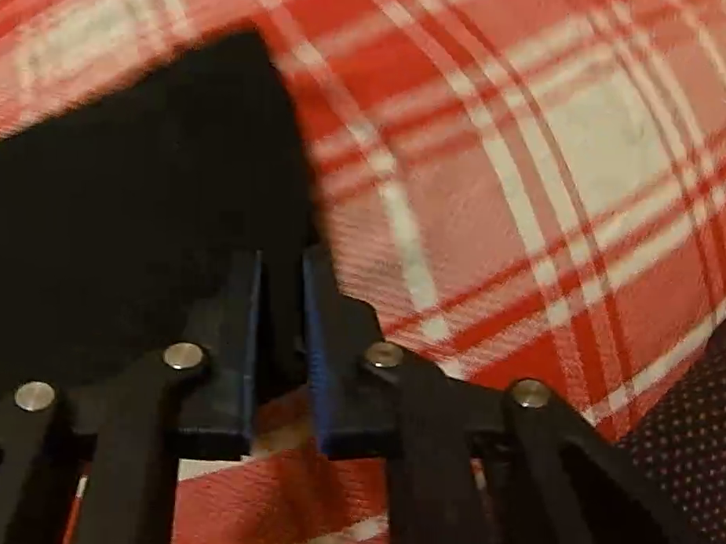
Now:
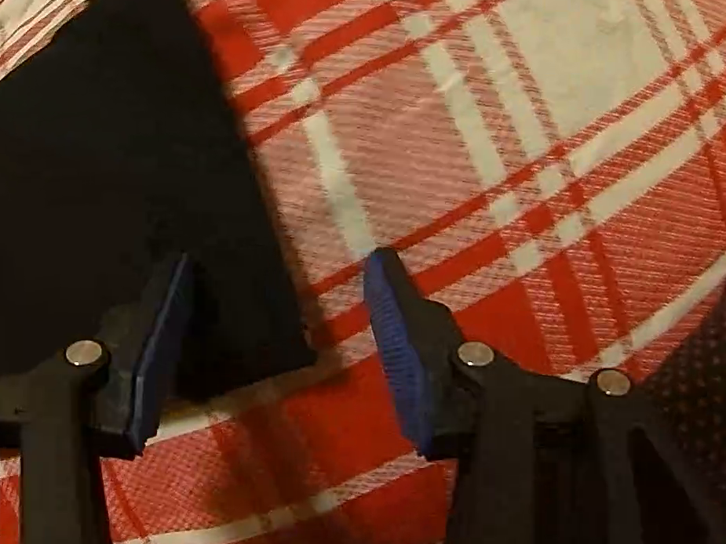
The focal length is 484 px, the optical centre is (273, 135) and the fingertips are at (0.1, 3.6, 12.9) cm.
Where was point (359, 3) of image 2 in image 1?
[430, 90]
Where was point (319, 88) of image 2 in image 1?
[395, 160]
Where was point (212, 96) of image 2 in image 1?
[295, 155]
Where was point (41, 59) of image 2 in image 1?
[120, 98]
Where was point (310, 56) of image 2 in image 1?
[387, 131]
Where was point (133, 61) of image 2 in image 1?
[215, 113]
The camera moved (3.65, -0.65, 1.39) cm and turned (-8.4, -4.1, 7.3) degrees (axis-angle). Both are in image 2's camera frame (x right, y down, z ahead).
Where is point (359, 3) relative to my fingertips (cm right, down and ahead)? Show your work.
Same point in image 1: (430, 90)
Lens distortion: small
Without the rotation = (430, 90) rotated by (8.4, 4.1, -7.3) degrees = (462, -8)
Parallax in x = 462 - 359 = 103 px
Pixels from centre = 462 - 273 = 189 px
Depth = (focal length · move right - pixels from centre · move ahead) / parallax = (484 · 3.65 - 189 · 1.39) / 103 = (1766.6 - 262.71) / 103 = 1503.89 / 103 = 14.6 cm
Right of the camera ≈ 2.7 cm
Down from the camera ≈ -4.2 cm
From the fingertips = (right, down, depth) - fingertips = (2.7, -4.2, 14.6) - (0.1, 3.6, 12.9) = (2.6, -7.8, 1.7) cm
Would the fingertips close on that exact spot? no
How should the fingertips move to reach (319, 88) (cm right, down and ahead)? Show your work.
Same point in image 1: (395, 160)
Lens distortion: small
Without the rotation = (395, 160) rotated by (8.4, 4.1, -7.3) degrees = (431, 70)
Parallax in x = 431 - 319 = 112 px
Pixels from centre = 431 - 273 = 158 px
Depth = (focal length · move right - pixels from centre · move ahead) / parallax = (484 · 3.65 - 158 · 1.39) / 112 = (1766.6 - 219.62) / 112 = 1546.98 / 112 = 13.8 cm
Right of the camera = (x - centre x) · depth / focal length = (319 - 273) · 13.8 / 484 = 1.3 cm
Down from the camera = (y - centre y) · depth / focal length = (88 - 135) · 13.8 / 484 = -1.3 cm
From the fingertips = (right, down, depth) - fingertips = (1.3, -1.3, 13.8) - (0.1, 3.6, 12.9) = (1.2, -4.9, 0.9) cm
Would the fingertips close on that exact spot? no
